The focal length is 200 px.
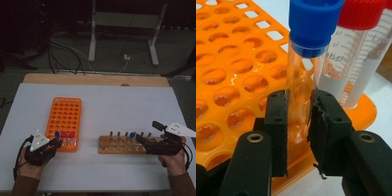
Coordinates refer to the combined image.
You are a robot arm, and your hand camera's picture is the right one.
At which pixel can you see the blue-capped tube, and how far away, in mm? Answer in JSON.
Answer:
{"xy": [306, 60], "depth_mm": 63}

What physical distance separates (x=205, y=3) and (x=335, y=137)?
0.689 ft

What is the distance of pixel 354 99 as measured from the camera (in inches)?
4.98

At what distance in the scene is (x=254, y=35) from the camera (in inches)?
6.96

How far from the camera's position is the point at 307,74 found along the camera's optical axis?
67 mm

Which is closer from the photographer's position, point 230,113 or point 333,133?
point 333,133

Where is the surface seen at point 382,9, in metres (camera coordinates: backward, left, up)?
(-0.071, -0.031, 0.031)

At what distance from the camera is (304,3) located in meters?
0.050

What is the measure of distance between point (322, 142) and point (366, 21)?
47 millimetres

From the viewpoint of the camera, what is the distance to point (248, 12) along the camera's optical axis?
205 millimetres

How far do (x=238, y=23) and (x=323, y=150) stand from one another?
158mm

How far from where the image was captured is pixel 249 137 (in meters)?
0.070

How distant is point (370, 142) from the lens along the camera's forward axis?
2.78 inches

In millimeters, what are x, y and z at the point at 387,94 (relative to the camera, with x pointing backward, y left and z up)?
(-212, -96, 3)

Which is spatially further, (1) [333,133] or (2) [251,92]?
(2) [251,92]

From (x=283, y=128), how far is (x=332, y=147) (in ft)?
0.066

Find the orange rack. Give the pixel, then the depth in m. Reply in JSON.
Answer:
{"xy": [201, 77], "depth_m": 0.139}

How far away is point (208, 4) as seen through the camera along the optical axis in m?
0.206

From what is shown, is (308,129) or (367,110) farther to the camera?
(367,110)
